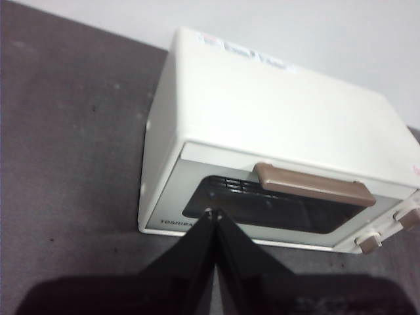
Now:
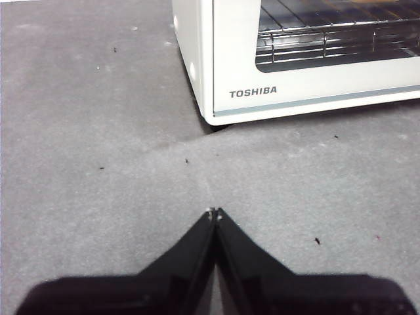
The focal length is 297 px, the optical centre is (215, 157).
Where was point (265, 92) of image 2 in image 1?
[184, 224]
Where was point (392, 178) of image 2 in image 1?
hidden
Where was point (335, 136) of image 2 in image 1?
hidden
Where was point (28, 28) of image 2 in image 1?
[22, 49]
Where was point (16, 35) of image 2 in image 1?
[10, 55]
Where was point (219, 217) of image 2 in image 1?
on the gripper
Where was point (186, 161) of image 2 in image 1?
[115, 249]
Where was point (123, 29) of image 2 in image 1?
[107, 84]
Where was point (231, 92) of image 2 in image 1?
[162, 220]
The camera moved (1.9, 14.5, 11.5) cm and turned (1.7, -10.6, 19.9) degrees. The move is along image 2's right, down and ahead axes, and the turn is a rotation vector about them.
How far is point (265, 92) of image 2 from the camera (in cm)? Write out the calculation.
In image 1: (184, 224)
Lens distortion: small
Without the rotation = (184, 224) rotated by (-1.7, 10.6, -19.9) degrees = (265, 231)
Disparity in y = 231 - 92 = 139 px
Pixels from centre = 231 - 157 = 74 px
Depth = (focal length * move down - pixels from centre * move ahead) / disparity = (297 * 14.5 - 74 * 11.5) / 139 = (4306.5 - 851) / 139 = 3455.5 / 139 = 24.9 cm
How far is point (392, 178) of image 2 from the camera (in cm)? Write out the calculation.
In image 1: hidden, so can't triangulate
Depth by eye ~ 24.7 cm
